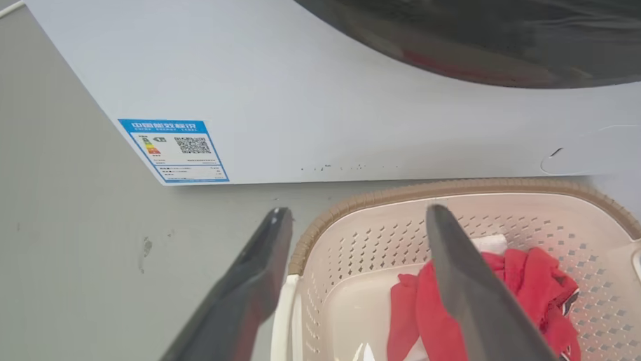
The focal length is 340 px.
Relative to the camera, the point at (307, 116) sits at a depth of 32.7 cm.
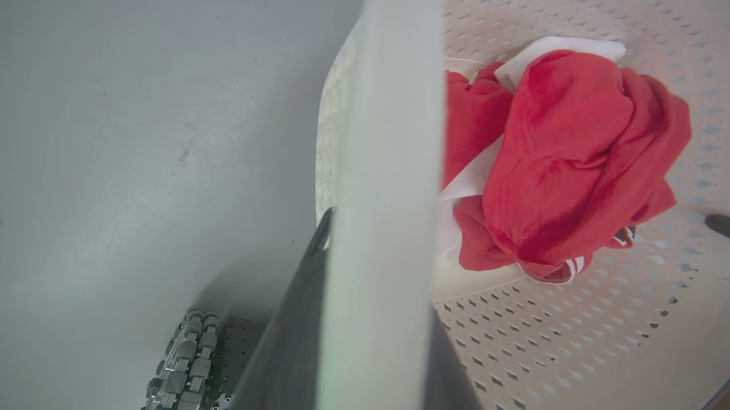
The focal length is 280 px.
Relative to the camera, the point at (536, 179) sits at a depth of 18.1 cm.
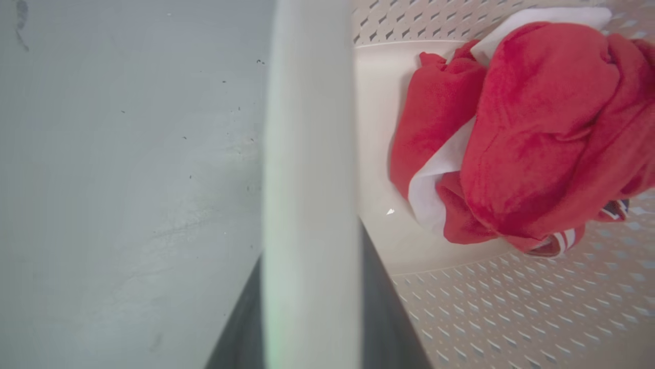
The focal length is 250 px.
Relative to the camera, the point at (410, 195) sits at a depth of 20.5 cm.
